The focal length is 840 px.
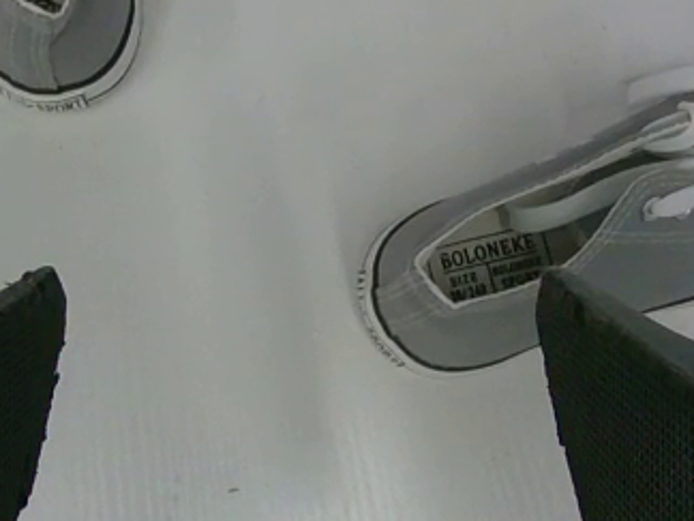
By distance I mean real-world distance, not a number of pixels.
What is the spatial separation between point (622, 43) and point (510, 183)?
12.6cm

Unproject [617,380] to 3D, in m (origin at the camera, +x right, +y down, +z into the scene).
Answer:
(0.036, 0.016, 0.114)

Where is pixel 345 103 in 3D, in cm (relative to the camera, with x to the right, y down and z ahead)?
(-0.1, -6.7, 35.3)

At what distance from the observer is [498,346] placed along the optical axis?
0.31 metres

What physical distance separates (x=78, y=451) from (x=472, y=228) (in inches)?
6.75

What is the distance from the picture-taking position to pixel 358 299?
0.34 meters

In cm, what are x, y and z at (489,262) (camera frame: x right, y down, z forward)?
(5.6, 0.0, 33.4)

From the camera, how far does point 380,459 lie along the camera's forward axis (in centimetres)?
33.0

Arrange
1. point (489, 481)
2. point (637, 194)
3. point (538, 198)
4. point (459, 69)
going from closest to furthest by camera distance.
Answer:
1. point (637, 194)
2. point (538, 198)
3. point (489, 481)
4. point (459, 69)

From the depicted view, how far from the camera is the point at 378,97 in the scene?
0.36m

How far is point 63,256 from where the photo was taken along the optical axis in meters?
0.32

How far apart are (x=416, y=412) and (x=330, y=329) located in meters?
0.05

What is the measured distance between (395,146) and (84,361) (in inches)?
5.98

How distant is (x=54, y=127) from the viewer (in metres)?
0.33

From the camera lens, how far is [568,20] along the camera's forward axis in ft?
1.24

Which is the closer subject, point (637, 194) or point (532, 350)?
point (637, 194)

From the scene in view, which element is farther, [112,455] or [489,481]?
[489,481]

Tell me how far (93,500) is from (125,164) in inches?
5.03

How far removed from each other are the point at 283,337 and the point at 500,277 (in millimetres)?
88

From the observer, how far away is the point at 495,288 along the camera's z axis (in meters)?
0.33

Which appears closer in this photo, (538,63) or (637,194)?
(637,194)

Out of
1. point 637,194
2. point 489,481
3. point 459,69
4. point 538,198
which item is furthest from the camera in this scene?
point 459,69

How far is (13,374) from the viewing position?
0.12 metres
